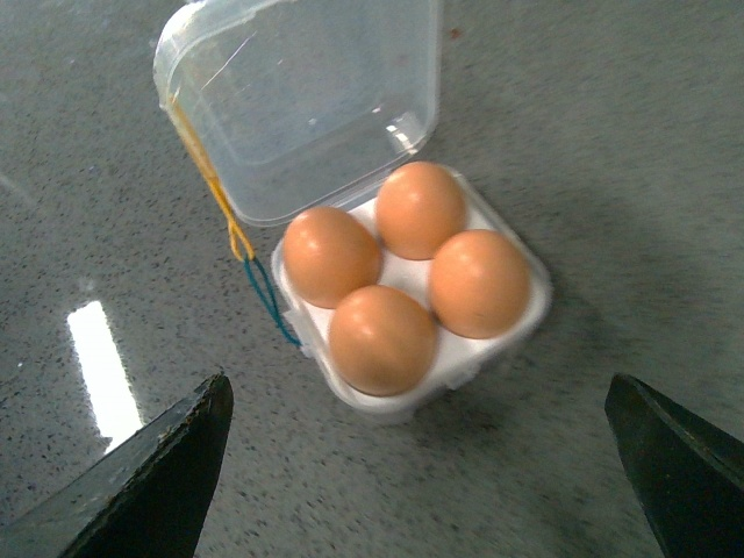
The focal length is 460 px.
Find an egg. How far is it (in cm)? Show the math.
Pixel: (380, 330)
Edges: (335, 312), (427, 370)
Size in pixels = sqrt((427 - 335)^2 + (370 - 312)^2) = 109 px
Physical size ≈ 4.1 cm
Depth = focal length * physical size / size in pixels = 460 * 4.1 / 109 = 17.3 cm
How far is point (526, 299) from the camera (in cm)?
18.0
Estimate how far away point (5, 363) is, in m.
0.252
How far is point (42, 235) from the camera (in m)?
0.296
